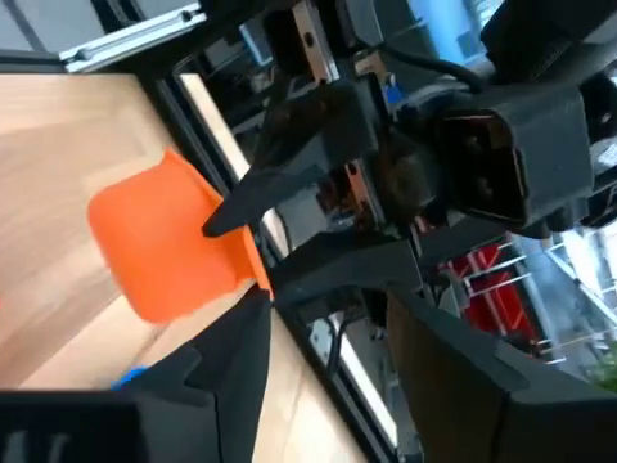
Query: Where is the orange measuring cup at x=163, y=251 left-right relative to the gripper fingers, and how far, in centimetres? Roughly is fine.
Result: Seen from the wrist camera, the orange measuring cup at x=163, y=251 is offset from the fingertips by 6 centimetres to the left.
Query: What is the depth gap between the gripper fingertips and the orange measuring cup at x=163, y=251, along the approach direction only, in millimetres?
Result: The forward offset of the orange measuring cup at x=163, y=251 from the gripper's fingertips along the gripper's axis is 43 millimetres.
